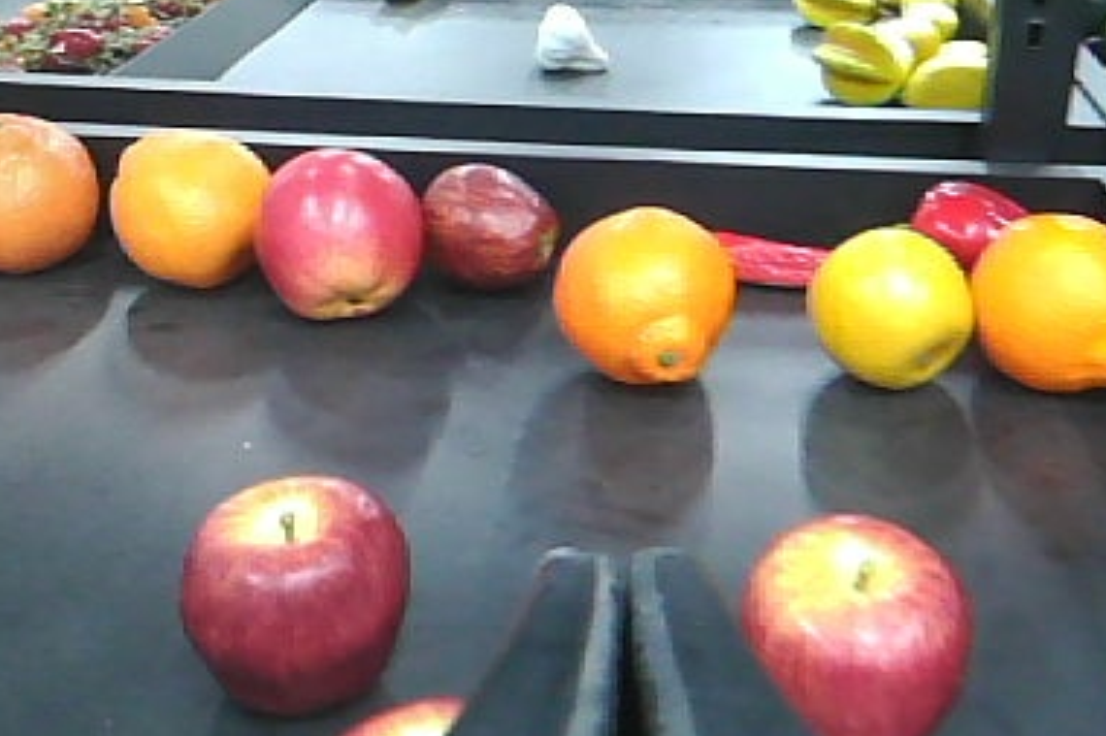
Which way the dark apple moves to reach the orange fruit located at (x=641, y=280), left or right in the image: right.
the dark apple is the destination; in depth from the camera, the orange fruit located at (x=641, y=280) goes closer
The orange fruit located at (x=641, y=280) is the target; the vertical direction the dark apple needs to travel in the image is up.
